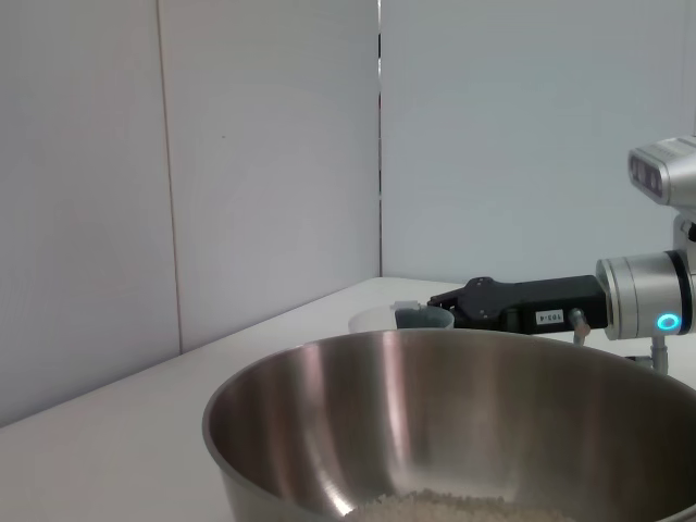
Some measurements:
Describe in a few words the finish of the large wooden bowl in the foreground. It's shiny metal, not wood.
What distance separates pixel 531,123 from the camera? 824 mm.
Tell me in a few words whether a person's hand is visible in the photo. No, none is visible.
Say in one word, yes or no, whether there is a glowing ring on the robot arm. Yes
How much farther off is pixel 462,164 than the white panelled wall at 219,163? 214 mm.
